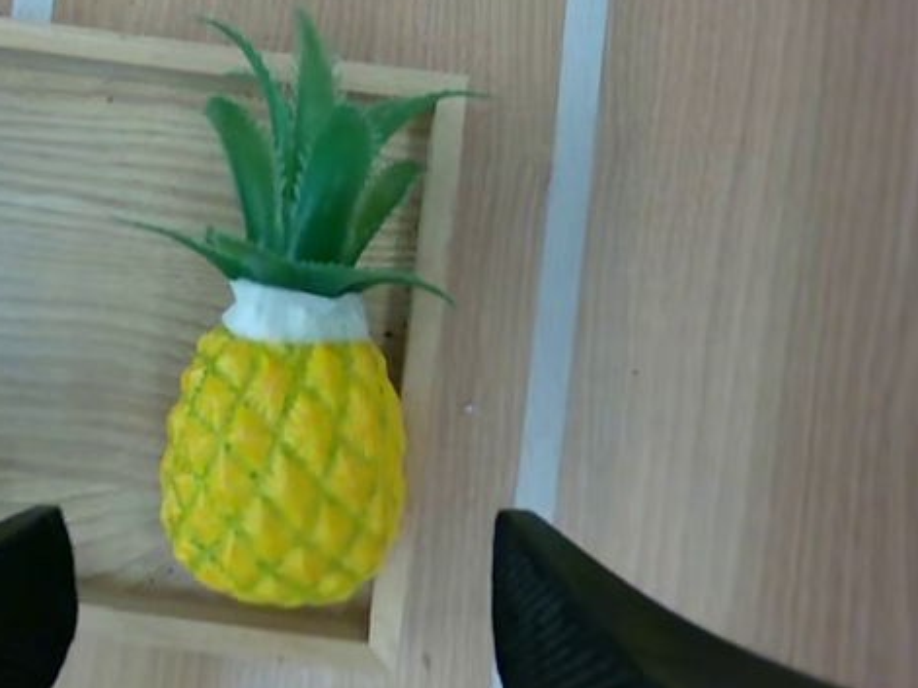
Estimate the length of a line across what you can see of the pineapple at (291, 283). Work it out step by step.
Physical span ≈ 12.4 cm
Edges: (273, 604), (307, 15)
Span in pixels = sqrt((307 - 273)^2 + (604 - 15)^2) = 590 px
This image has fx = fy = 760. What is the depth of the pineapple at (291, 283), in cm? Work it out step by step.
Depth = focal length * physical span / span in pixels = 760 * 12.4 / 590 = 16.0 cm
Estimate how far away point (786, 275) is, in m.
0.219
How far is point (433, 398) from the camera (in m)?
0.219
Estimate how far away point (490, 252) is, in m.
0.219
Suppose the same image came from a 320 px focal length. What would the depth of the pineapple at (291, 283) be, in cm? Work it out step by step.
Depth = focal length * physical span / span in pixels = 320 * 12.4 / 590 = 6.7 cm
